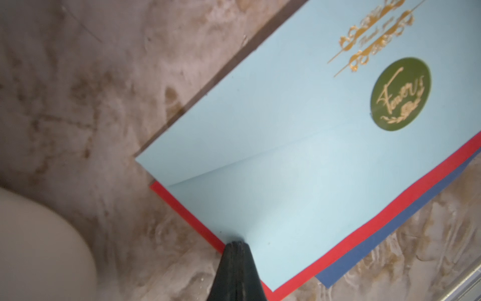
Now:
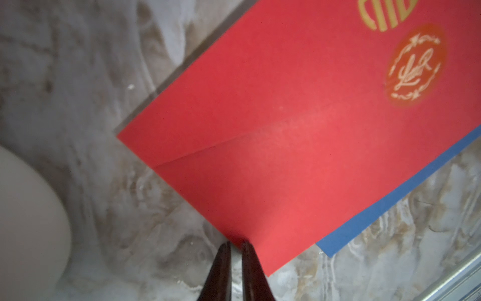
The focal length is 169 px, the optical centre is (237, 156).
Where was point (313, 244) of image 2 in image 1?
[313, 277]
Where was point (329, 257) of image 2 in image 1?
[327, 287]
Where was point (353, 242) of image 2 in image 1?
[348, 273]
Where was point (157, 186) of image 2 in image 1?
[173, 231]
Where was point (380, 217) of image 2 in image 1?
[372, 250]
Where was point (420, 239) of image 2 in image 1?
[409, 268]
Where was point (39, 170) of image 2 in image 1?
[72, 221]
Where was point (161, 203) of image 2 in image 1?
[176, 245]
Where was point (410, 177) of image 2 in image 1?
[397, 215]
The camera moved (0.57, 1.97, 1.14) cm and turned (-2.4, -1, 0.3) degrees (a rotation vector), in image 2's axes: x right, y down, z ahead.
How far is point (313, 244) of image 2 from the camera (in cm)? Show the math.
Same point in image 1: (313, 277)
Lens distortion: small, but non-square pixels can throw off triangulation
Estimated depth ≈ 10.5 cm
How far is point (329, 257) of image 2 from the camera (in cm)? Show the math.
Same point in image 1: (327, 287)
Lens distortion: small, but non-square pixels can throw off triangulation
Estimated depth ≈ 11.1 cm
